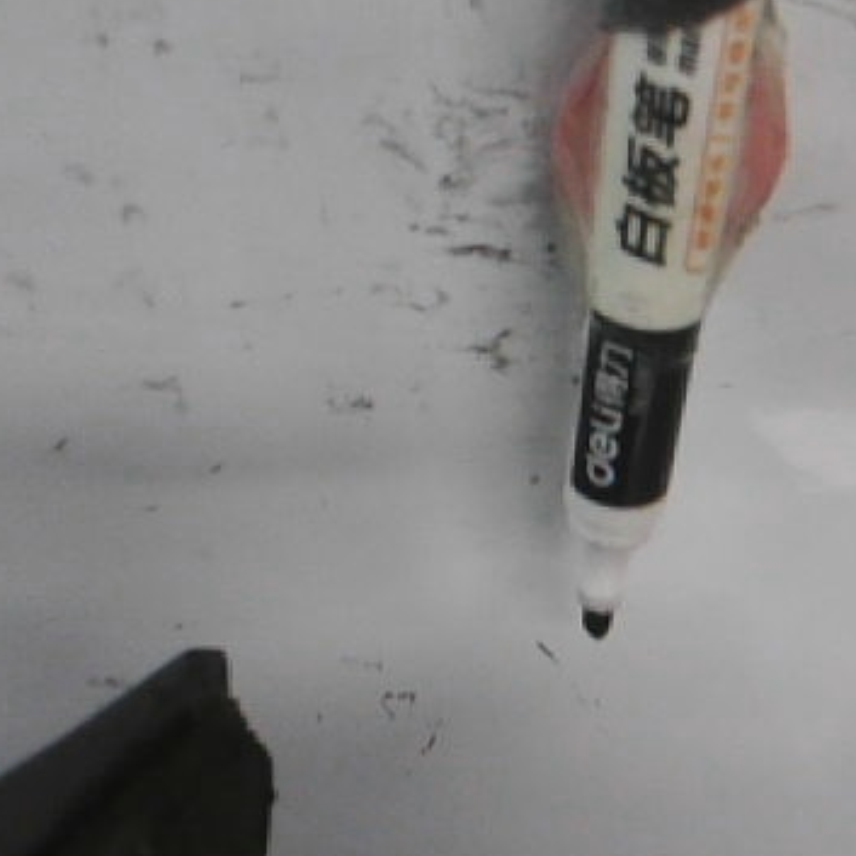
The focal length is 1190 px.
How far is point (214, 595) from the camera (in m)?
0.208
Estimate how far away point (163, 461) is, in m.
0.191
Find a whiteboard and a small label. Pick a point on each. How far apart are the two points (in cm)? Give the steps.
Whiteboard: pixel (197, 311), depth: about 17.4 cm
Small label: pixel (634, 367), depth: about 14.7 cm
Difference in the image plane: about 6.4 cm
Depth difference = 17.4 - 14.7 = 2.7 cm
Distance = sqrt(difference in the image plane^2 + depth difference^2) = sqrt(6.4^2 + 2.7^2) = 6.9 cm
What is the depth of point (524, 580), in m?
0.207
